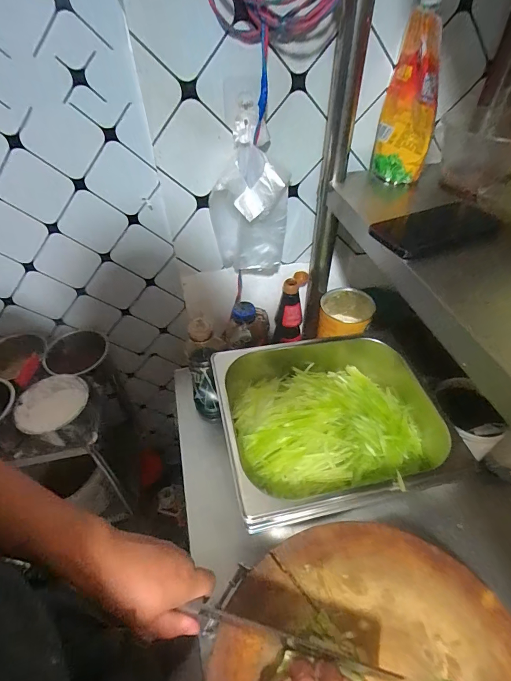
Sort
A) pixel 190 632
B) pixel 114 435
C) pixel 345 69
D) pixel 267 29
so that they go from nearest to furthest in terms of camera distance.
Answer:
pixel 190 632 < pixel 267 29 < pixel 345 69 < pixel 114 435

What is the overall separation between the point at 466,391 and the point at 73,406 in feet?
2.463

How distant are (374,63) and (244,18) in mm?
181

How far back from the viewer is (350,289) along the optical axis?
70.3 centimetres

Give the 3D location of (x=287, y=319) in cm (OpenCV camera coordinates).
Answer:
(6.2, -4.1, 71.0)

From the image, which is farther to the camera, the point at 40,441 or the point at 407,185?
the point at 40,441

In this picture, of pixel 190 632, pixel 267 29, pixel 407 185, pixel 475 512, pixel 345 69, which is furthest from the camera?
pixel 475 512

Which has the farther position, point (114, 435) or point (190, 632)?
point (114, 435)

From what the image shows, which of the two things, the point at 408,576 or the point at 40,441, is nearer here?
the point at 408,576

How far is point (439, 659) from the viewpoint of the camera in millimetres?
400

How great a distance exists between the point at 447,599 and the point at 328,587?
14.3 cm

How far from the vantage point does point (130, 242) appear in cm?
74.3

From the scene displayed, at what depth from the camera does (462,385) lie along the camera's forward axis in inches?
23.53

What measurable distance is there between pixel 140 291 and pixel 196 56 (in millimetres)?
472

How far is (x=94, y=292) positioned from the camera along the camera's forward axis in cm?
81.1

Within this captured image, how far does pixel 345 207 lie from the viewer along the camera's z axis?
59.6 centimetres

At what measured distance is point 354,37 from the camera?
44.1 cm

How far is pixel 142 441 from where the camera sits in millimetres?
1190

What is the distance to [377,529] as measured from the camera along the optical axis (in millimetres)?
495

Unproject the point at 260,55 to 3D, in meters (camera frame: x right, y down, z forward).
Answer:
(0.006, -0.368, 0.463)

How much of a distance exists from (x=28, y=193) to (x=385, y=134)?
608mm

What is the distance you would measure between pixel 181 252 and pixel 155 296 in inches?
9.07

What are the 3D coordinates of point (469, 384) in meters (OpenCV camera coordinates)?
(0.353, 0.073, 0.593)
